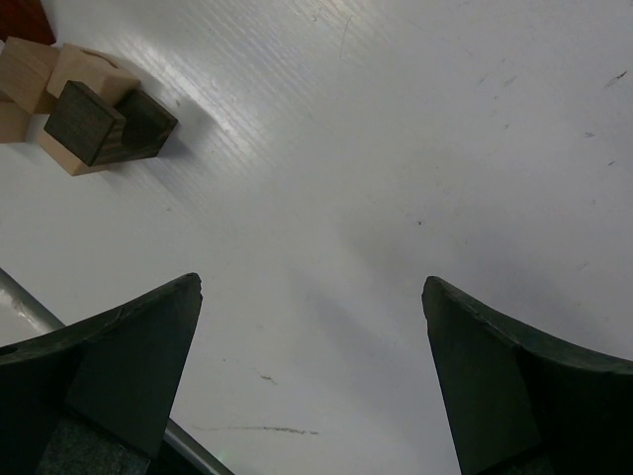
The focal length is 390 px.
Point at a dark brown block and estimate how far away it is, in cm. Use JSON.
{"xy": [100, 133], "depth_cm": 18.6}
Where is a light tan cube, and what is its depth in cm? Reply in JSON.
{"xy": [93, 68], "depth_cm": 20.9}
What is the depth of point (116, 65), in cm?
22.9
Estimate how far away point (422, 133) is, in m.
0.218
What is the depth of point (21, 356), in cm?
7.1
